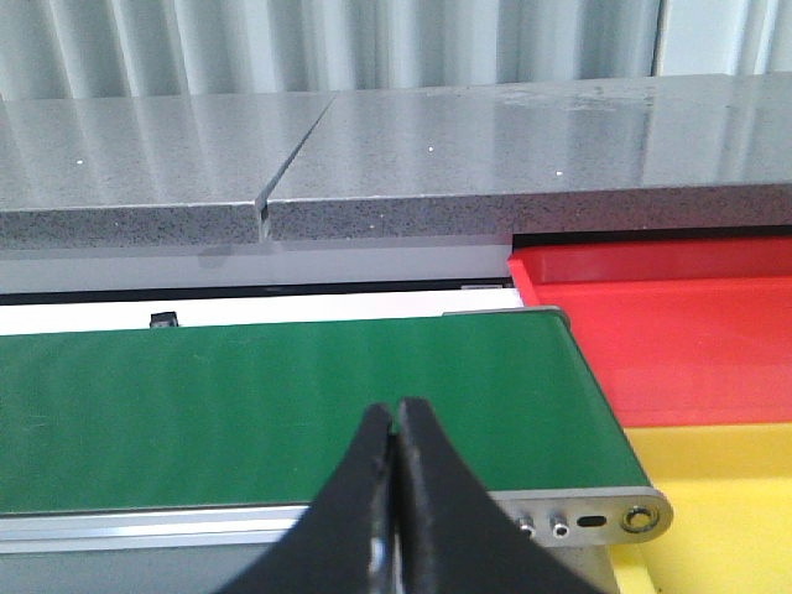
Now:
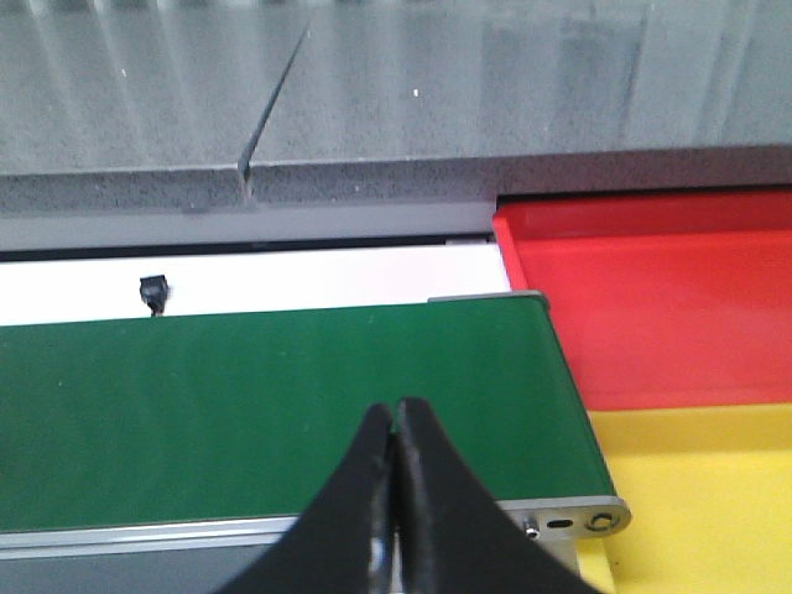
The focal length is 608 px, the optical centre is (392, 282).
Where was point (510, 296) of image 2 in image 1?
[528, 310]
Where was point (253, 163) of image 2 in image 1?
[270, 201]
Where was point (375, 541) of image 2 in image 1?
on the gripper
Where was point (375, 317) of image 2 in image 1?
[388, 329]
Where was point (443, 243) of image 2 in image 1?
[458, 288]
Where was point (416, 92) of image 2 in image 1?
[431, 148]
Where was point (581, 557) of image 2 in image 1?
[617, 570]
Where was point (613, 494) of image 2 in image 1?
[649, 485]
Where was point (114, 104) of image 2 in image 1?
[141, 159]
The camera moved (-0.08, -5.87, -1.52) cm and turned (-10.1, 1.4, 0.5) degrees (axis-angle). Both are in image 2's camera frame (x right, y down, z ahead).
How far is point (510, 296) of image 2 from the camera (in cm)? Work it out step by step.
Match in image 1: (528, 310)
Lens distortion: small
Without the rotation = (528, 310) rotated by (10.1, -1.4, -0.5) degrees = (513, 201)
Disparity in y = 201 - 296 = -95 px
Pixels from centre = 201 - 282 = -81 px
Depth = (focal length · move down - pixels from centre · move ahead) / disparity = (608 · (-5.87) - (-81) · (-1.52)) / (-95) = (-3568.96 - 123.12) / (-95) = -3692.08 / (-95) = 38.9 cm
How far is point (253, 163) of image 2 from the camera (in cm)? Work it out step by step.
Match in image 1: (270, 201)
Lens distortion: small
Without the rotation = (270, 201) rotated by (10.1, -1.4, -0.5) degrees = (248, 89)
Disparity in y = 89 - 163 = -74 px
Pixels from centre = 89 - 282 = -193 px
Depth = (focal length · move down - pixels from centre · move ahead) / disparity = (608 · (-5.87) - (-193) · (-1.52)) / (-74) = (-3568.96 - 293.36) / (-74) = -3862.32 / (-74) = 52.2 cm
